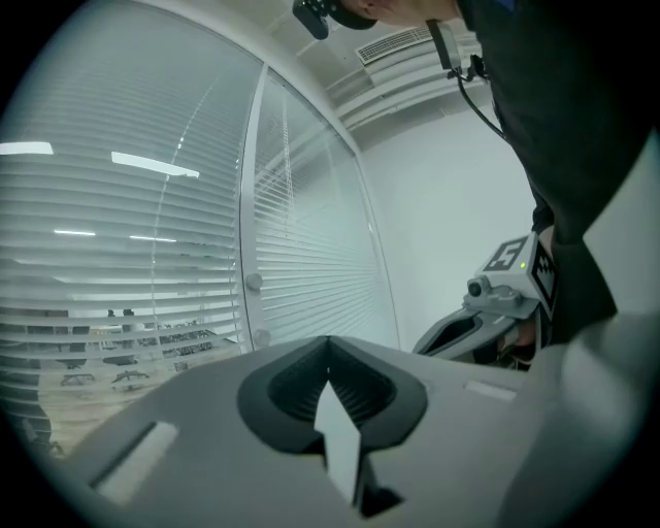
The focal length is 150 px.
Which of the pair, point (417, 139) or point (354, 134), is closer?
point (417, 139)

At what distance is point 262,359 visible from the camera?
2.79 inches

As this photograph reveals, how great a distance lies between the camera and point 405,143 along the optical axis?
1.149 metres

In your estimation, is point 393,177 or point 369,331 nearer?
point 369,331

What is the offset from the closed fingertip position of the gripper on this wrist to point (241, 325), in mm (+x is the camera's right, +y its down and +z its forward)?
(-162, 56, 131)

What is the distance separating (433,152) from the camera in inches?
40.00

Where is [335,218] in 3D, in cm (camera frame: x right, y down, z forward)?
(2.4, -19.7, 66.7)

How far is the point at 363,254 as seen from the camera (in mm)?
822

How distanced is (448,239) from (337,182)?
2.767 feet

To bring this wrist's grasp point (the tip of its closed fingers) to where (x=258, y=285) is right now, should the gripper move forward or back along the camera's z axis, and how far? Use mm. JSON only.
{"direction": "forward", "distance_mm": 171}

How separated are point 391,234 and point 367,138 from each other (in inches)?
44.28

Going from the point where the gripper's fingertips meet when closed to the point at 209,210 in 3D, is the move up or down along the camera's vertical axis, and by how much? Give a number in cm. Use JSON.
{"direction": "up", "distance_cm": 14.8}

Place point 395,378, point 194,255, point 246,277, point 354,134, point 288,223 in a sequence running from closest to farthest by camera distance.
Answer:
1. point 395,378
2. point 194,255
3. point 246,277
4. point 288,223
5. point 354,134

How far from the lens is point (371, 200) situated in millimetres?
1140

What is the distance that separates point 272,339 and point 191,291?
0.195m

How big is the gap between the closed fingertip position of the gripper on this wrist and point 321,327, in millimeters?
369

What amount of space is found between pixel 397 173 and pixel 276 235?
4.163 ft

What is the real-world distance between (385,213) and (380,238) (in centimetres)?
24.7

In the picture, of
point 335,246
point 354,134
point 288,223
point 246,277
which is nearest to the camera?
point 246,277

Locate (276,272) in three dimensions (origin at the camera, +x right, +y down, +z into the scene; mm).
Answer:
(-128, 24, 362)

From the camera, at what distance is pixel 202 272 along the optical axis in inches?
8.23

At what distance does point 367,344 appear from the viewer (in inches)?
3.51

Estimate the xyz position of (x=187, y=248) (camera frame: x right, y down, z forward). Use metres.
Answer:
(-0.225, -0.024, 0.194)

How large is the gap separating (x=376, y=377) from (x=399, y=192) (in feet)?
4.473

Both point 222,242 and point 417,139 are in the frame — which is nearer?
point 222,242

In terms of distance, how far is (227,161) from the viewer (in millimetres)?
275

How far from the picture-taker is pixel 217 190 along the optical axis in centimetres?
25.1
